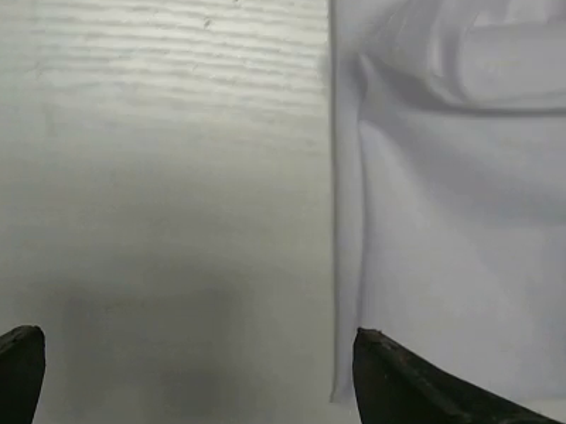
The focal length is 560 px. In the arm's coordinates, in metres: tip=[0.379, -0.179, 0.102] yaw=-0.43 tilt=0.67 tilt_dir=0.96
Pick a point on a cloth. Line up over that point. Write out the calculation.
Cloth: at (507, 64)
Where the gripper would land: (175, 272)
Error right in the picture ≈ 0.135 m
Error up in the picture ≈ 0.084 m
Picture right, in the arm's axes = (cos(yaw), sin(yaw)) = (cos(-0.43), sin(-0.43)) = (0.909, -0.417)
Picture up, in the arm's axes = (-sin(yaw), cos(yaw)) = (0.417, 0.909)
Move = error right × picture right + error up × picture up = 0.135 × (0.909, -0.417) + 0.084 × (0.417, 0.909) = (0.158, 0.020) m
Target = tip + move = (0.379, -0.179) + (0.158, 0.020) = (0.537, -0.159) m
Length of the move = √(0.158² + 0.020²) = 0.159 m
Lined up before moving (within 0.02 m)? 0.159 ≥ 0.02, so no
